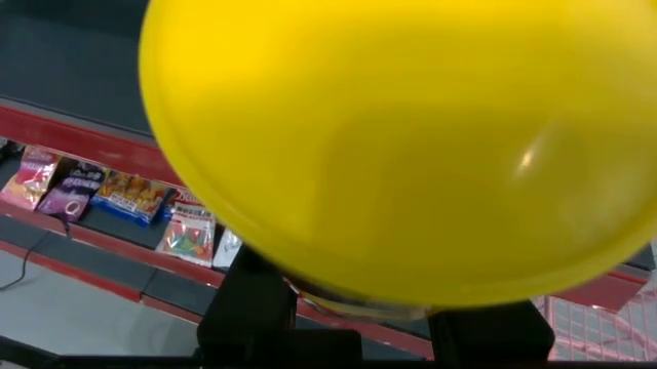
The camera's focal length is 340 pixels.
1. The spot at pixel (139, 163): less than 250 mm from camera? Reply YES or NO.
NO
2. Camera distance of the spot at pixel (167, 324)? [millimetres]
~1105 mm
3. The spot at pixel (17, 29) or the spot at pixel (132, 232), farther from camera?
the spot at pixel (132, 232)
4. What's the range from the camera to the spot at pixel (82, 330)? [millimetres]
~1110 mm
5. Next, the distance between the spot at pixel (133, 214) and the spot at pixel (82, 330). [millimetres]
~683 mm
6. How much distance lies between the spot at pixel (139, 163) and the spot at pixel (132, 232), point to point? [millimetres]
~476 mm
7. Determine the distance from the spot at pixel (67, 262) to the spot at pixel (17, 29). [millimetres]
~945 mm
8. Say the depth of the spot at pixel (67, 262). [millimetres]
~1134 mm
